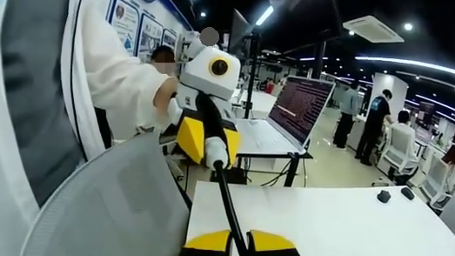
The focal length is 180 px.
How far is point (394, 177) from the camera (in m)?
2.226
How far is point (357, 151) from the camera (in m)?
3.255
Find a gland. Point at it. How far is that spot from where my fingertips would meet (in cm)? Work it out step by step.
Where the fingertips would meet: at (249, 234), depth: about 12.5 cm
Gland: at (216, 151), depth: about 15.7 cm
Ahead = object depth - fingertip depth = 15.7 - 12.5 = 3.2 cm
Right of the fingertips: about -2.8 cm
Down from the fingertips: about -6.1 cm
Total distance = sqrt(ahead^2 + right^2 + down^2) = sqrt(3.2^2 + (-2.8)^2 + (-6.1)^2) = 7.4 cm
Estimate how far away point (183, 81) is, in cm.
22.9
